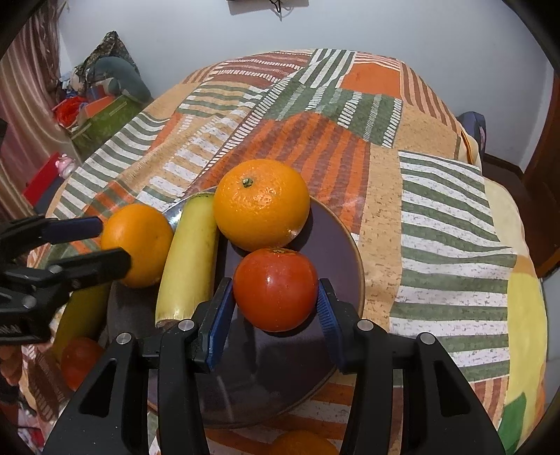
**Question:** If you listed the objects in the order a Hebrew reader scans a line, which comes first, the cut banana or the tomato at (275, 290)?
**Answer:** the tomato

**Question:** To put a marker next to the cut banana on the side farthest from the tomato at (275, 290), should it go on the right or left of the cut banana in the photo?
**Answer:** left

